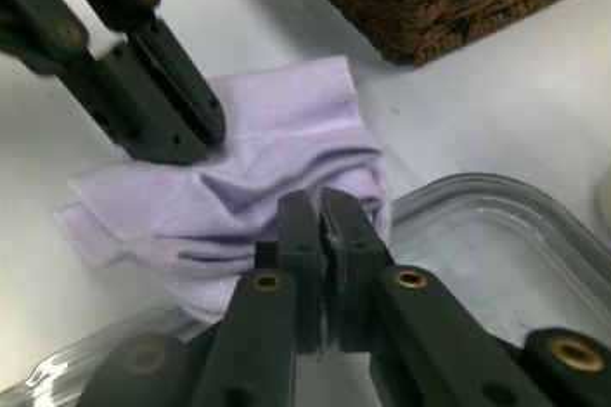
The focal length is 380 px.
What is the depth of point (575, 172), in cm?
12.8
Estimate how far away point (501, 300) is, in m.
0.11
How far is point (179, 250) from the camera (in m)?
0.09
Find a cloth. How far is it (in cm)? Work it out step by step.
Location: (180, 219)
Edges: (89, 261), (364, 127)
Span in pixels = √((364 − 89)² + (261 − 127)²) = 306 px
Physical span ≈ 8.4 cm
Depth = focal length × physical span ÷ span in pixels = 380 × 8.4 ÷ 306 = 10.4 cm
